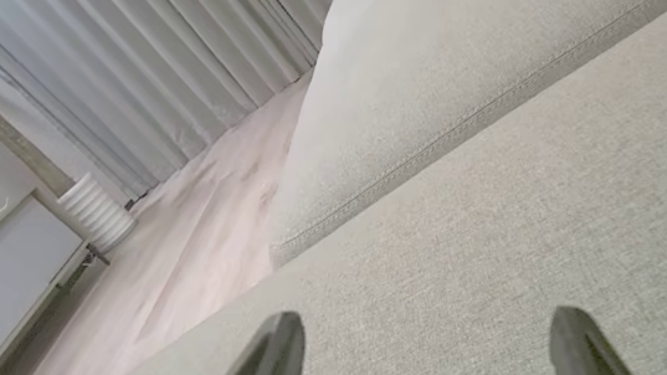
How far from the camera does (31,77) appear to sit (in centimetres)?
414.7

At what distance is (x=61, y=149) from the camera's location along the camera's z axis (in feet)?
13.410

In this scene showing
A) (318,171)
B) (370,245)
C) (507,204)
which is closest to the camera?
(507,204)

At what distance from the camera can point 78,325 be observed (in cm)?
268.2

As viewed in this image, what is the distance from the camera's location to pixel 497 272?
0.862 feet

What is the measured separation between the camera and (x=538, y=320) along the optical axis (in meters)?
0.223

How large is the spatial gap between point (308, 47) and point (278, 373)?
12.834ft

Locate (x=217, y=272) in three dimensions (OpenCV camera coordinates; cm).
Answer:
(-35.4, 26.6, 193.6)

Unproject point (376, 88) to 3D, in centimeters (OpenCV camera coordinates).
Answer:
(5.3, -11.4, 74.2)

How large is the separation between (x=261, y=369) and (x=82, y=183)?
12.006ft

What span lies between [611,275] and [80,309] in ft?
9.855

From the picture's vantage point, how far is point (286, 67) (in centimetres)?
398.2

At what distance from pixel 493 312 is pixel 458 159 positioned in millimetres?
189

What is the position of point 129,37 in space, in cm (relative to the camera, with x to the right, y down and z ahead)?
(-119.5, -87.2, 399.6)

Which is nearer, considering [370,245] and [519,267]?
[519,267]

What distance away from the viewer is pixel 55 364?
7.963ft

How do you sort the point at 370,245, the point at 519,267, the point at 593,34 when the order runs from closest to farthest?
the point at 519,267 → the point at 370,245 → the point at 593,34

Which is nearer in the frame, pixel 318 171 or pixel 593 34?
pixel 593 34

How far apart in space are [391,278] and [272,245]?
1.264ft

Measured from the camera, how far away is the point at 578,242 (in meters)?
0.244

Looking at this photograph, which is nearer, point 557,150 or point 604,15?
point 557,150

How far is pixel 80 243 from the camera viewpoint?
126.29 inches

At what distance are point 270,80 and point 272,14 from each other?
38.5cm
